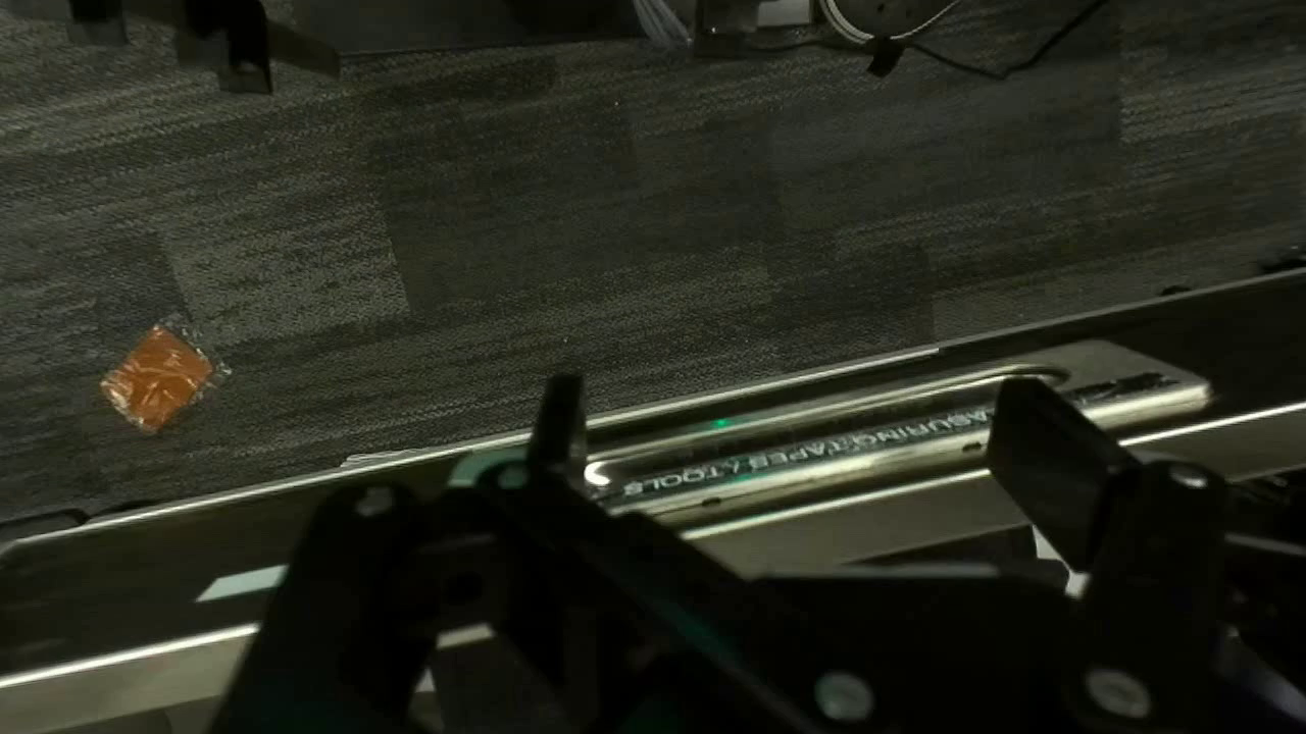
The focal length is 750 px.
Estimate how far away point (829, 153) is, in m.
0.974
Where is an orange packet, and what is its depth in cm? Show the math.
Pixel: (158, 377)
Opposite edges: (129, 353), (186, 406)
Apparent size = √((186 - 129)² + (406 - 353)²) = 78 px
Actual size ≈ 10.0 cm
Distance from the camera = focal length · actual size / apparent size = 750 · 10.0 / 78 = 96.2 cm
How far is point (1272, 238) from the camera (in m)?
1.009
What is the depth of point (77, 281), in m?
0.981
